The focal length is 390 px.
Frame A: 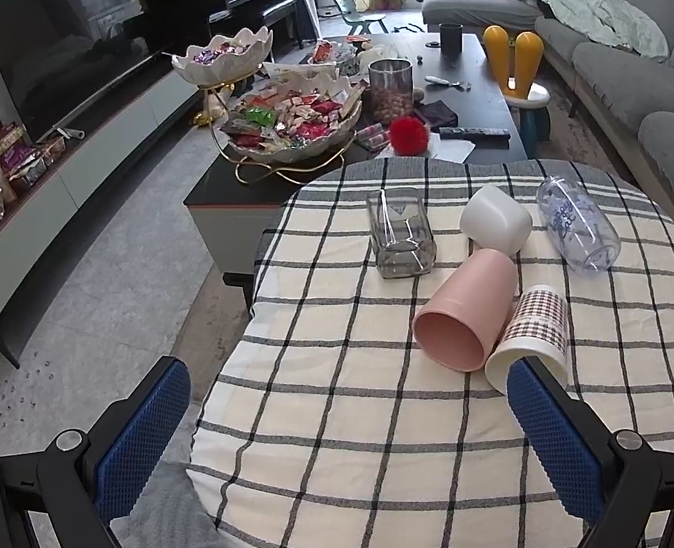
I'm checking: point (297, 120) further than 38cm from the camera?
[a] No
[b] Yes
b

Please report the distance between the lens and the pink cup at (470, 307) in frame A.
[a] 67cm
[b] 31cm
b

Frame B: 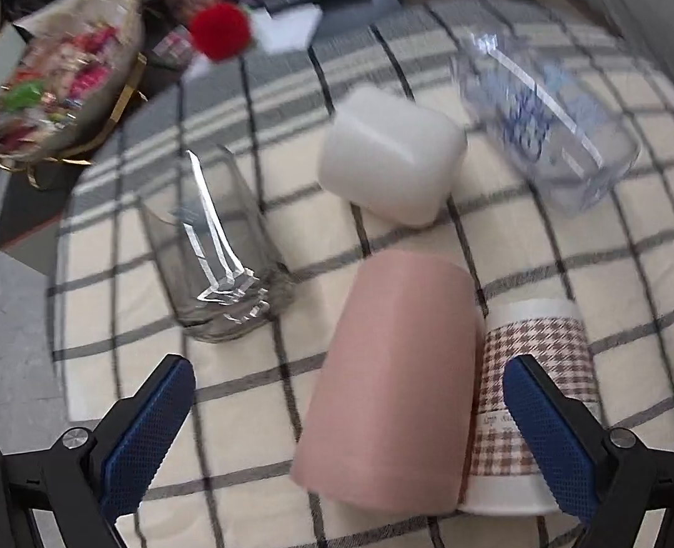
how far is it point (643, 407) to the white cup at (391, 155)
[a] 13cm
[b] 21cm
b

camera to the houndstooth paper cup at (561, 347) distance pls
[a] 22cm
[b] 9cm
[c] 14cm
c

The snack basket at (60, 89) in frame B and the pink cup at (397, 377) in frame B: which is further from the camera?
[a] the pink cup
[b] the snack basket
b

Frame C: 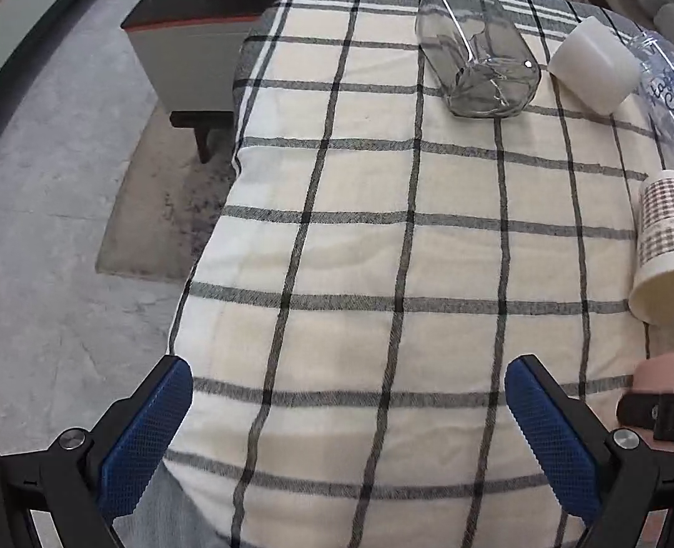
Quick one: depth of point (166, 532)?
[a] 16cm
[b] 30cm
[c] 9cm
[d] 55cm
a

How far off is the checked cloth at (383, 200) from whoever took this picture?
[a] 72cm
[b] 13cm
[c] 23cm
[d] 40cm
c

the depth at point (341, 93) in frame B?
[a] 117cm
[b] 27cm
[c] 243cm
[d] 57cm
b

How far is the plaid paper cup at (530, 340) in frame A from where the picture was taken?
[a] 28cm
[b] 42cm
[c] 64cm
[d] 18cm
a

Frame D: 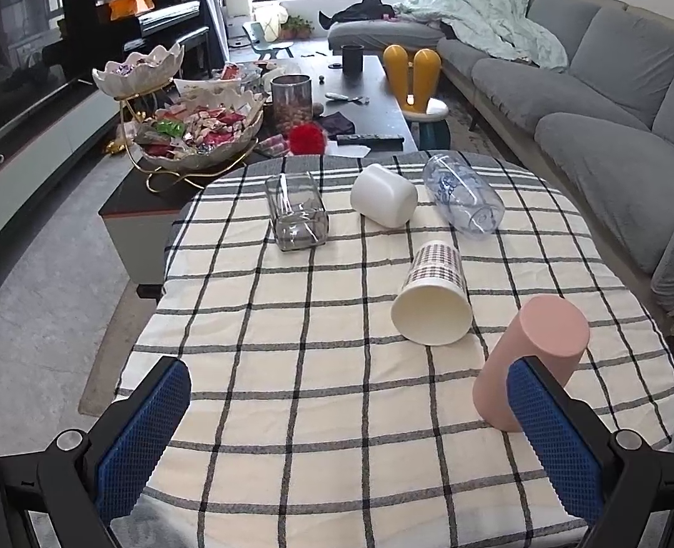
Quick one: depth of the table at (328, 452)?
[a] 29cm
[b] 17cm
a

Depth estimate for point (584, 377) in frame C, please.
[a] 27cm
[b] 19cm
b

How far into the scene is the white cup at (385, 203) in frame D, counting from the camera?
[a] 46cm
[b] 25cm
a

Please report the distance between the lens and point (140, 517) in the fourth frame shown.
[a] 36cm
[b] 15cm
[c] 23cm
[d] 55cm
c

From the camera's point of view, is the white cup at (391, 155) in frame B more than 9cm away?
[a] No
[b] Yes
b

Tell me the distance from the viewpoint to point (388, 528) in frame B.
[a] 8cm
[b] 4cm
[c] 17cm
c

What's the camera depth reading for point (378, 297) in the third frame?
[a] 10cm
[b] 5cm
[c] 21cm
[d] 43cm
c

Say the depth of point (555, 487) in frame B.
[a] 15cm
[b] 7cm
b

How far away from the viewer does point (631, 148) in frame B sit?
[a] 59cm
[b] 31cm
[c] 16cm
c

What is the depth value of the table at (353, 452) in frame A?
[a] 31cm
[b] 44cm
a

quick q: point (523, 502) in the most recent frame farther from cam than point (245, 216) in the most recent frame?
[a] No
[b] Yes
a

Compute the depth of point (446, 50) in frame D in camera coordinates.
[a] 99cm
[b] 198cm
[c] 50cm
b

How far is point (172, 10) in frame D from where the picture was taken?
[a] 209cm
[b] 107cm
a

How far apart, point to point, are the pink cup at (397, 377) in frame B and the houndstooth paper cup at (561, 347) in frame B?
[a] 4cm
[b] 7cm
b

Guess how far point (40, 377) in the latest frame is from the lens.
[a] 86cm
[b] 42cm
a

